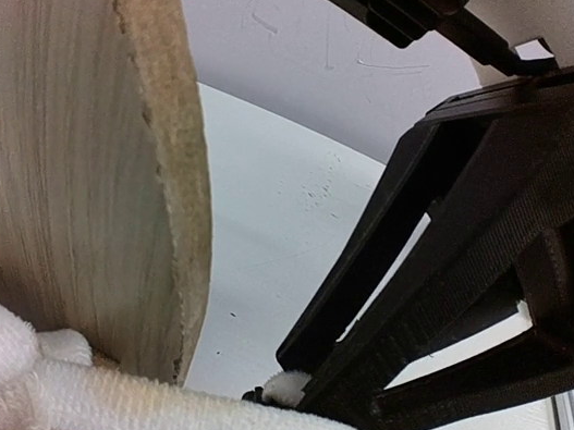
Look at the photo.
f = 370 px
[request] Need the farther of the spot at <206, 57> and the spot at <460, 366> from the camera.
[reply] the spot at <206, 57>
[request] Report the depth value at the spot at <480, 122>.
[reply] 7.4cm
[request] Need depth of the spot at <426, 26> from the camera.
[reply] 7.9cm
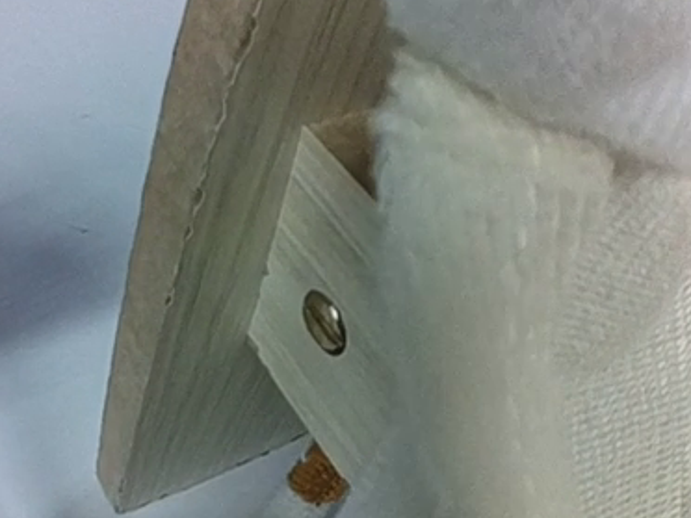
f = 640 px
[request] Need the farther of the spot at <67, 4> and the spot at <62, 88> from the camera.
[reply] the spot at <67, 4>
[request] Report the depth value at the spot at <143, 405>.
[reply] 11.4cm
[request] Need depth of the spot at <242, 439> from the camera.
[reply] 15.4cm
